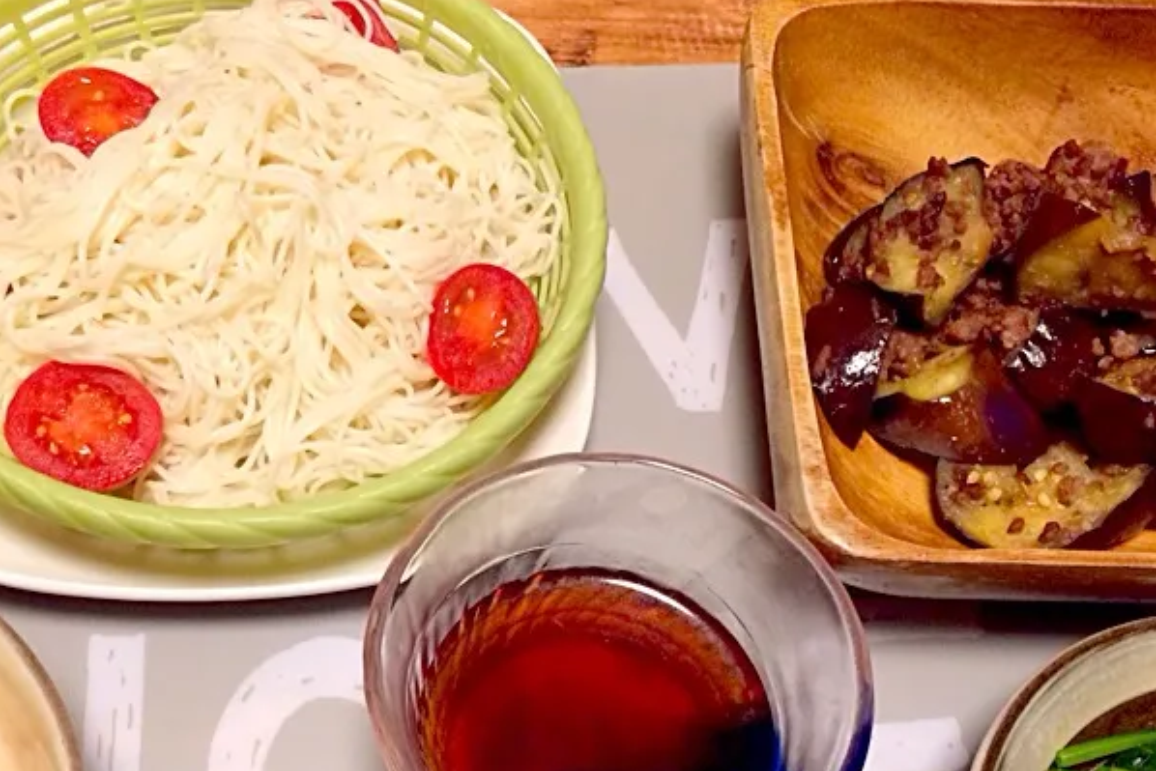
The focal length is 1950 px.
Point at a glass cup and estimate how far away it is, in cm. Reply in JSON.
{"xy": [671, 559], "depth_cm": 42.6}
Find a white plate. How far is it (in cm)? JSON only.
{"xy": [14, 538], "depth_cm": 43.6}
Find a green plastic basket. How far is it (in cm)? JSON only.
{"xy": [105, 22], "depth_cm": 49.5}
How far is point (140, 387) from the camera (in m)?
0.446
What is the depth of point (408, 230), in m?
0.471
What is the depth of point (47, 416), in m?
0.434
